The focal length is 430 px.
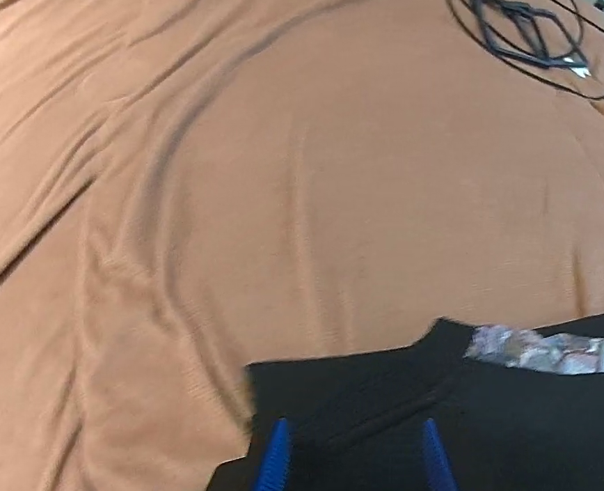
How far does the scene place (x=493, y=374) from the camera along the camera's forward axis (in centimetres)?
16.0

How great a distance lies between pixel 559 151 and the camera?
29.5 cm

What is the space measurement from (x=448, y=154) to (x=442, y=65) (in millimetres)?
120

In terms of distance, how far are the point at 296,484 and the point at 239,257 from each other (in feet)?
0.34

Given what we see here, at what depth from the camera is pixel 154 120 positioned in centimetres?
24.4

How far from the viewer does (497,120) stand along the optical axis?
298mm

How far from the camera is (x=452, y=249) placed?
0.22m

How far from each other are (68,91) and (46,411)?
217 mm

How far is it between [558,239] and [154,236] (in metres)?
0.23

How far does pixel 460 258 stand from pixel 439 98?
146 millimetres

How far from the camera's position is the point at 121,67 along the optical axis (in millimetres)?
273

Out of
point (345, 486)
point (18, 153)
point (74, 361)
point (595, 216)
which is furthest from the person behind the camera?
point (595, 216)

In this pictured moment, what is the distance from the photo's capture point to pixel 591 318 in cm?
19.2

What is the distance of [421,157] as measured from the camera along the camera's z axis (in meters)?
0.26

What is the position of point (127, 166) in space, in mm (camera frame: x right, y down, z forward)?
(-97, -46, 222)

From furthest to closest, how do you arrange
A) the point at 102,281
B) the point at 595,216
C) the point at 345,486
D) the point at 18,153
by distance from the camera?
the point at 595,216
the point at 18,153
the point at 102,281
the point at 345,486

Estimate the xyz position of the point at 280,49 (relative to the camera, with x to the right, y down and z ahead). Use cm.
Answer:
(-1.9, -14.8, 29.9)

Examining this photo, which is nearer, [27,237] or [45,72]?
[27,237]

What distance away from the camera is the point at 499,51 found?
373 mm

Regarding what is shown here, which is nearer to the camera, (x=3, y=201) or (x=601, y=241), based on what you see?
(x=3, y=201)

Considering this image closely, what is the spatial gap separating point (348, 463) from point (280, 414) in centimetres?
3.1

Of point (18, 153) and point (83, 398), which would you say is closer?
point (83, 398)

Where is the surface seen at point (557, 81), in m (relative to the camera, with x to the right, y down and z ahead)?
(0.262, -0.187, 0.375)
